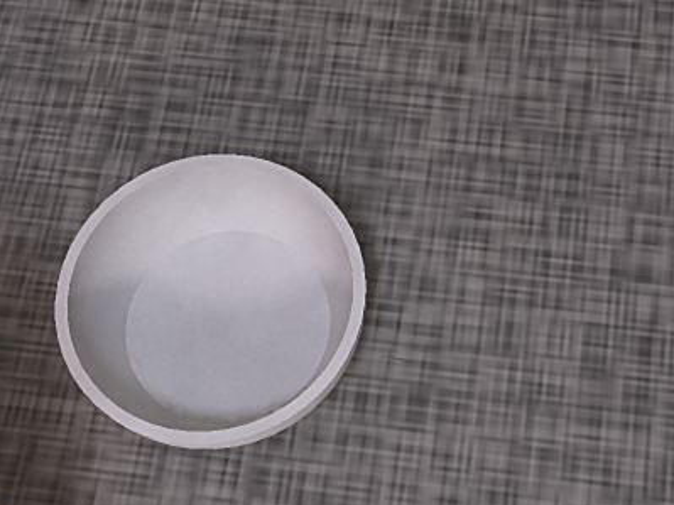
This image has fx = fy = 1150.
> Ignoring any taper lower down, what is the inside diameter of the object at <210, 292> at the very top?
0.11 m
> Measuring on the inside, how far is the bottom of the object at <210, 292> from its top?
0.03 m
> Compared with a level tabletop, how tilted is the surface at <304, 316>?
0°
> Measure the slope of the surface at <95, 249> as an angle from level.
82°
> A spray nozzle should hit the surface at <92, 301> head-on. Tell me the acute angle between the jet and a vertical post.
71°
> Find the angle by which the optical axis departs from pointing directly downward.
25°
